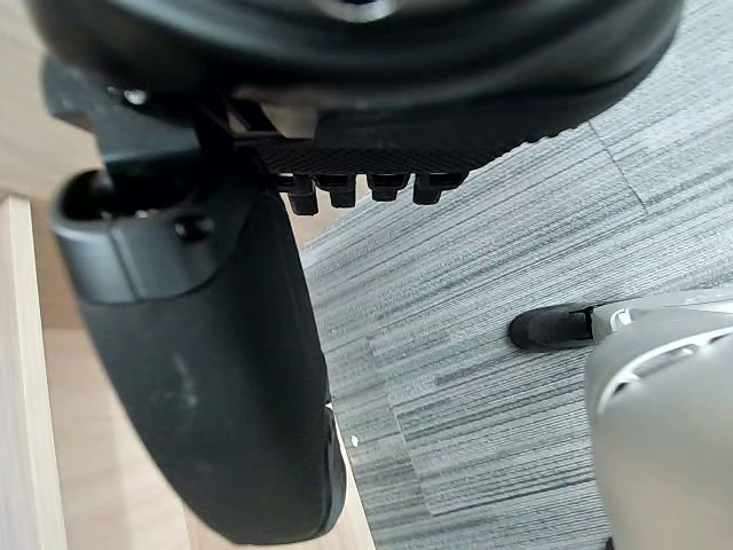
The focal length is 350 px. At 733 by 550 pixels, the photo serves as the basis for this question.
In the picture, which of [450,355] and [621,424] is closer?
[621,424]

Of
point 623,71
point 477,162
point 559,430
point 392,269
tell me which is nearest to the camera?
point 623,71

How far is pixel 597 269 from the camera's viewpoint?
1.702ft

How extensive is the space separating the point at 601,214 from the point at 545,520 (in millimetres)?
462

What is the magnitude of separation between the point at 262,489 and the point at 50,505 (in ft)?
1.10

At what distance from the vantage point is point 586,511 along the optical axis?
48.5 cm

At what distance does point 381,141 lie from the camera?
6.0 centimetres

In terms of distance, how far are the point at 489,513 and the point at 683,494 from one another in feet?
1.72

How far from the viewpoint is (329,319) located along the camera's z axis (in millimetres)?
688

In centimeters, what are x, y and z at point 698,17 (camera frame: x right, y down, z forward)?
(49.4, -39.7, 50.4)

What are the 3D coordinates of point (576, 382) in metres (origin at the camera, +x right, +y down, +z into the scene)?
(0.300, 0.154, 0.511)

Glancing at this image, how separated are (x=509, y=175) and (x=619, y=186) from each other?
0.16 meters

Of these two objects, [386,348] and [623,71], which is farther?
[386,348]

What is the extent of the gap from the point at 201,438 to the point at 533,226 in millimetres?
586

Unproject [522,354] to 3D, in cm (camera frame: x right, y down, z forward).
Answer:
(23.5, 12.0, 54.4)

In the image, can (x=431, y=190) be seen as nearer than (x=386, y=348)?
Yes

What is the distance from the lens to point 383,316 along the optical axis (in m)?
0.64

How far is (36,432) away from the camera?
286 mm

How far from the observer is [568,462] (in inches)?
19.78

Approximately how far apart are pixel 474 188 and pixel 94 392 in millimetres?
728

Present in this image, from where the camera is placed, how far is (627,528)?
0.408 feet

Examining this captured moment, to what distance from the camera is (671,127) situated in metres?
0.50

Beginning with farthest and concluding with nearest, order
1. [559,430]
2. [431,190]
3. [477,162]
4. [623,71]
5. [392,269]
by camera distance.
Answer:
[392,269] > [559,430] > [431,190] > [477,162] > [623,71]
